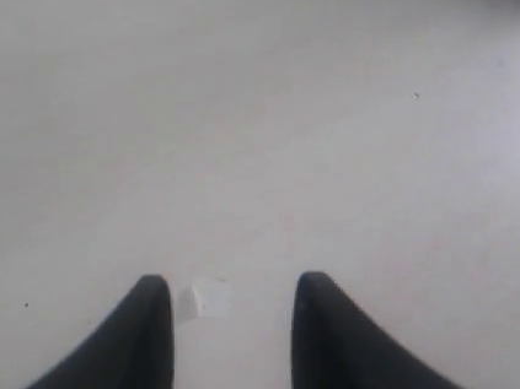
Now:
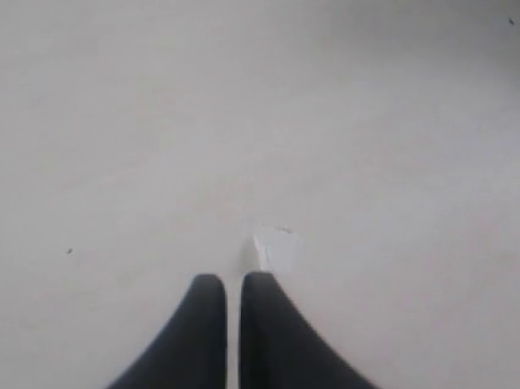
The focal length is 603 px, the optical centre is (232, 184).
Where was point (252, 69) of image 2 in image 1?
[192, 141]
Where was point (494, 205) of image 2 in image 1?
[407, 253]
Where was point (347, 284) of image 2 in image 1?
[277, 325]
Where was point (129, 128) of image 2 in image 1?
[84, 194]
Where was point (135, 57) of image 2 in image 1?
[90, 133]
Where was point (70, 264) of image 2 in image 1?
[30, 314]
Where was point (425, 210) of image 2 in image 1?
[346, 259]
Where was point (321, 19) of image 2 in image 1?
[252, 97]
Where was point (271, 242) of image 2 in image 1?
[209, 290]
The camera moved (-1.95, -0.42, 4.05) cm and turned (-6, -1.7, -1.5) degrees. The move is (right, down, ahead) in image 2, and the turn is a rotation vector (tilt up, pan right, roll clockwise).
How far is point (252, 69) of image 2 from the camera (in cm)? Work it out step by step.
Match in image 1: (192, 141)
Lens distortion: small
With the camera's turn undone = (192, 141) rotated by (6, 1.7, 1.5) degrees = (212, 76)
Parallax in x = 212 - 252 = -40 px
Pixels from centre = 212 - 232 = -20 px
Depth = (focal length * move right - pixels from centre * move ahead) / parallax = (603 * (-1.95) - (-20) * 4.05) / (-40) = (-1175.85 - (-81)) / (-40) = -1094.85 / (-40) = 27.4 cm
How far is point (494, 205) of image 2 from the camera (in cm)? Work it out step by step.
Match in image 1: (407, 253)
Lens distortion: small
With the camera's turn undone = (407, 253) rotated by (6, 1.7, 1.5) degrees = (424, 195)
Parallax in x = 424 - 494 = -70 px
Pixels from centre = 424 - 232 = 192 px
Depth = (focal length * move right - pixels from centre * move ahead) / parallax = (603 * (-1.95) - 192 * 4.05) / (-70) = (-1175.85 - 777.6) / (-70) = -1953.45 / (-70) = 27.9 cm
